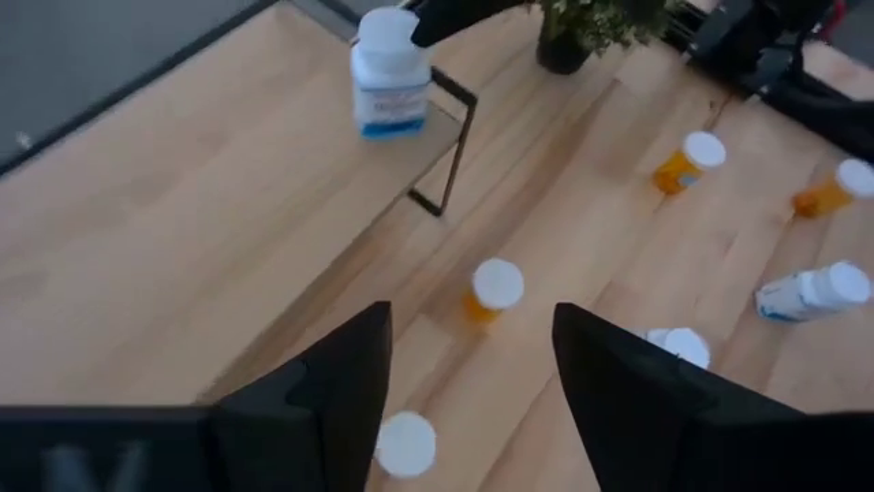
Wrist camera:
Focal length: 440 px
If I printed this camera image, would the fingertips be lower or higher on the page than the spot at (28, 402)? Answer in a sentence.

The fingertips are higher in the camera image.

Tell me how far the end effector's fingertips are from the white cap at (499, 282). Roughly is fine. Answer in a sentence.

Distance from the claw tips to the white cap at (499, 282) is estimated at 28 centimetres.

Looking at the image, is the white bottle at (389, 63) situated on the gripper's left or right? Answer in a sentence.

The white bottle at (389, 63) is positioned to the gripper's left.

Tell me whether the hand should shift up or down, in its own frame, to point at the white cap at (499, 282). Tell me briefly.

The gripper should go down.

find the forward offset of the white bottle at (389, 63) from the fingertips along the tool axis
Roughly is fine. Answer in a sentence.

The axial distance from the jaws to the white bottle at (389, 63) is 19 centimetres.

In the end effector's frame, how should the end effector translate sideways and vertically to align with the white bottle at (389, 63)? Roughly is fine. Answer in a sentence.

Move the gripper 4 centimetres to the left and 7 centimetres up.

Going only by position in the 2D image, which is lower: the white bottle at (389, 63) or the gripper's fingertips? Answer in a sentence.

In the 2D image, the gripper's fingertips appear lower than the white bottle at (389, 63).

